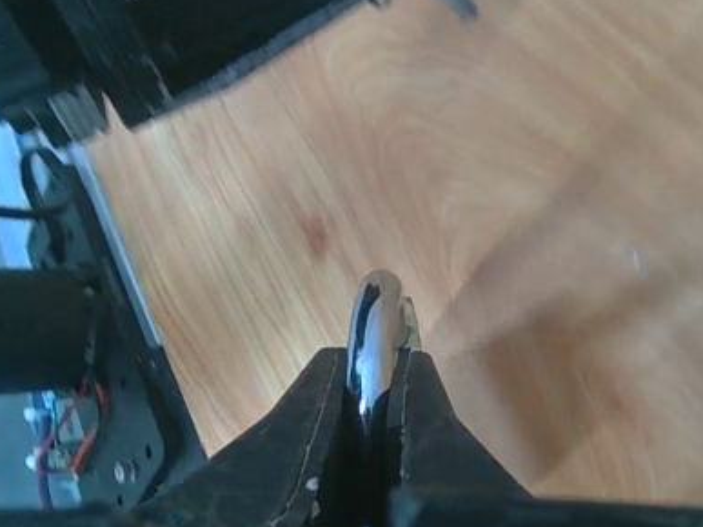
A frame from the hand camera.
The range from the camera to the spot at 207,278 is 337 mm.
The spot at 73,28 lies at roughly 132 mm from the camera.
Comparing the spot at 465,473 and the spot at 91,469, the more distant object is the spot at 91,469.
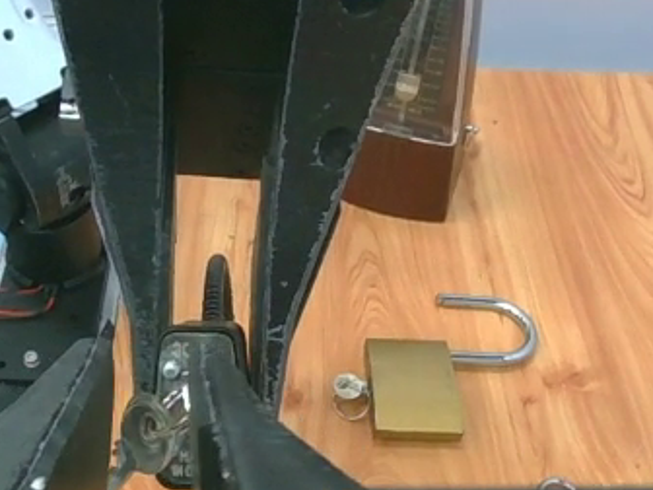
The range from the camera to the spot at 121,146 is 166 mm.
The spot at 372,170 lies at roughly 605 mm from the camera.
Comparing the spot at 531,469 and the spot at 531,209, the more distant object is the spot at 531,209.
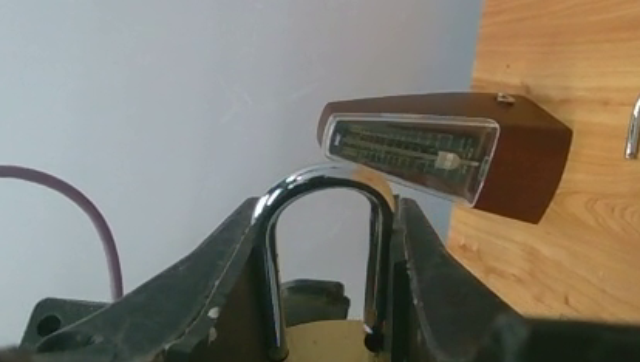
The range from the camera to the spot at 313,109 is 740 mm.
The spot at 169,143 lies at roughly 706 mm from the camera.
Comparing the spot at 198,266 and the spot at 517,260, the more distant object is the spot at 517,260.
